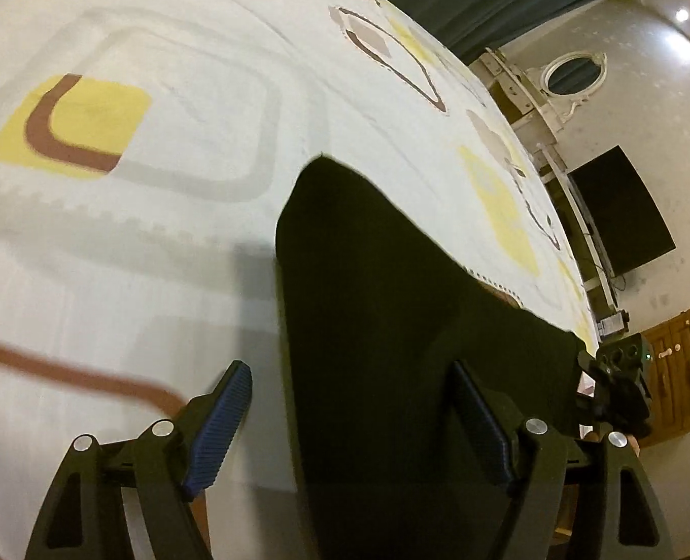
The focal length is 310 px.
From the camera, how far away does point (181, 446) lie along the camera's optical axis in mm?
63

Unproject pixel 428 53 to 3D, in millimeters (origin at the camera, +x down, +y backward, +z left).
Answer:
(-667, -707, -242)

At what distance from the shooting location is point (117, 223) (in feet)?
0.34

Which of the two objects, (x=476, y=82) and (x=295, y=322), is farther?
(x=476, y=82)

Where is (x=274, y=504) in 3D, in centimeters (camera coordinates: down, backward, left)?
(9.0, -9.8, 2.9)

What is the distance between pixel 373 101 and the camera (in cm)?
29.2

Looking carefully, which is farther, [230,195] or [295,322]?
[230,195]

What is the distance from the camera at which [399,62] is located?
44.2cm

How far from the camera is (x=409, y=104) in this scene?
36.0cm

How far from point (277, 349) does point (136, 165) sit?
111mm

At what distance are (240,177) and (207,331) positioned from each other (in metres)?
0.08

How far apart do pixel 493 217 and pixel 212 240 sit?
37.0 cm

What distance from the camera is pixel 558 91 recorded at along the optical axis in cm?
197.9

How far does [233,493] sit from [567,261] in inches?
37.18

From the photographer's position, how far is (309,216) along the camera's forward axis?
0.12m

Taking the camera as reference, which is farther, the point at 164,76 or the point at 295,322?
the point at 164,76

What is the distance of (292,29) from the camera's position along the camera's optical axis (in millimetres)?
263

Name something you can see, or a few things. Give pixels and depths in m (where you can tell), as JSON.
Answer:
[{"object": "dark screen", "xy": [621, 212]}, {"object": "wooden cabinet", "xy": [682, 370]}, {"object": "bedspread", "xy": [143, 248], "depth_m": 0.107}]
